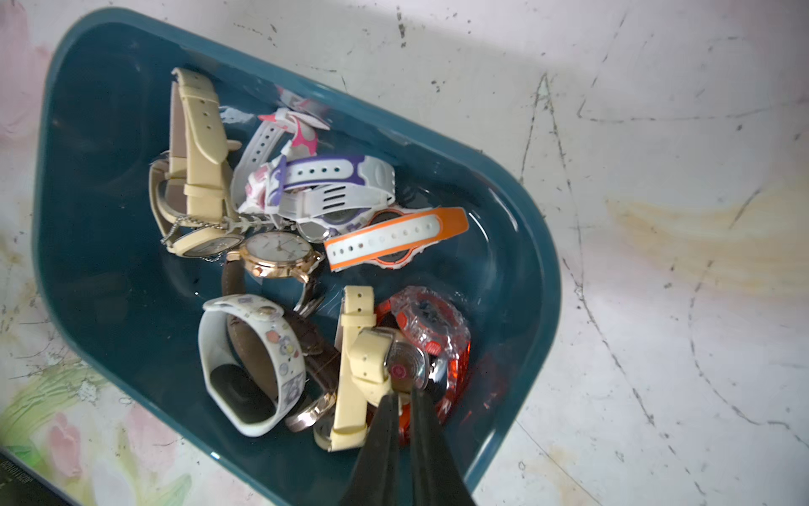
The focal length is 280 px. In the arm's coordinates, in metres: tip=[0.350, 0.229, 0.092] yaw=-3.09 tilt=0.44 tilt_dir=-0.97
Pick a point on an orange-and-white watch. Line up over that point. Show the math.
Orange-and-white watch: pixel (394, 237)
Spot straight below the gripper: (422, 354)
Error right in the image ≈ -0.013 m
Error up in the image ≈ 0.052 m
Image right, in the arm's axes = (cos(yaw), sin(yaw)) = (cos(-3.09), sin(-3.09)) = (-0.999, -0.052)
Image up, in the arm's axes = (-sin(yaw), cos(yaw)) = (0.052, -0.999)
Move = error right · image right + error up · image up = -0.013 · (-0.999, -0.052) + 0.052 · (0.052, -0.999) = (0.016, -0.051) m
New position = tip + move = (0.350, 0.229) + (0.016, -0.051) = (0.366, 0.178) m
Length of the move = √(0.016² + (-0.051)²) = 0.053 m
Lined up to begin with (within 0.02 m)? 0.053 ≥ 0.02, so no
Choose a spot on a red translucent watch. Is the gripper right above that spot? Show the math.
Red translucent watch: pixel (431, 324)
Spot straight below the gripper: (422, 354)
Error right in the image ≈ 0.004 m
Error up in the image ≈ 0.015 m
Image right, in the arm's axes = (cos(yaw), sin(yaw)) = (cos(-3.09), sin(-3.09)) = (-0.999, -0.052)
Image up, in the arm's axes = (-sin(yaw), cos(yaw)) = (0.052, -0.999)
Move = error right · image right + error up · image up = 0.004 · (-0.999, -0.052) + 0.015 · (0.052, -0.999) = (-0.003, -0.015) m
New position = tip + move = (0.350, 0.229) + (-0.003, -0.015) = (0.347, 0.214) m
Length of the move = √((-0.003)² + (-0.015)²) = 0.015 m
Lined up (within 0.02 m)? 0.015 < 0.02, so yes
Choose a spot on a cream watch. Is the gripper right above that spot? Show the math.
Cream watch: pixel (362, 363)
Spot straight below the gripper: (422, 354)
Error right in the image ≈ -0.020 m
Error up in the image ≈ 0.006 m, ignoring height (the point only appears below the landing spot because of the viewpoint)
Image right, in the arm's axes = (cos(yaw), sin(yaw)) = (cos(-3.09), sin(-3.09)) = (-0.999, -0.052)
Image up, in the arm's axes = (-sin(yaw), cos(yaw)) = (0.052, -0.999)
Move = error right · image right + error up · image up = -0.020 · (-0.999, -0.052) + 0.006 · (0.052, -0.999) = (0.020, -0.005) m
New position = tip + move = (0.350, 0.229) + (0.020, -0.005) = (0.370, 0.224) m
Length of the move = √(0.020² + (-0.005)²) = 0.021 m
Lined up (within 0.02 m)? 0.021 ≥ 0.02, so no
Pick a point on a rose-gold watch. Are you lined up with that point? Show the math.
Rose-gold watch: pixel (275, 253)
Spot straight below the gripper: (422, 354)
Error right in the image ≈ -0.080 m
Error up in the image ≈ 0.042 m
Image right, in the arm's axes = (cos(yaw), sin(yaw)) = (cos(-3.09), sin(-3.09)) = (-0.999, -0.052)
Image up, in the arm's axes = (-sin(yaw), cos(yaw)) = (0.052, -0.999)
Move = error right · image right + error up · image up = -0.080 · (-0.999, -0.052) + 0.042 · (0.052, -0.999) = (0.082, -0.038) m
New position = tip + move = (0.350, 0.229) + (0.082, -0.038) = (0.432, 0.191) m
Length of the move = √(0.082² + (-0.038)²) = 0.090 m
Lined up (within 0.02 m)? 0.090 ≥ 0.02, so no
